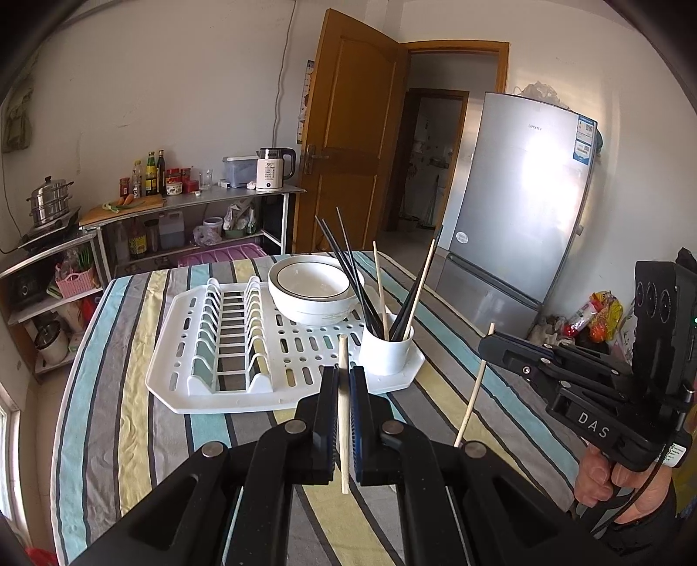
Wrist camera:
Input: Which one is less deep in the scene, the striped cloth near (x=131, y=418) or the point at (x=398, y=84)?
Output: That would be the striped cloth near (x=131, y=418).
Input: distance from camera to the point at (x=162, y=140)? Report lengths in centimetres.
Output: I'd estimate 104.3 cm.
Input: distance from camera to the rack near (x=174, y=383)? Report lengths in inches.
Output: Approximately 11.1 in.
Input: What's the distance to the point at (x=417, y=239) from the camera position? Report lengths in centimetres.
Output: The point at (x=417, y=239) sits about 340.9 cm away.
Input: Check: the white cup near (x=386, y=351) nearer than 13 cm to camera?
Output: No.
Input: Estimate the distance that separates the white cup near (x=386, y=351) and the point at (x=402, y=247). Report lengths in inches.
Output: 112.4 in or so.
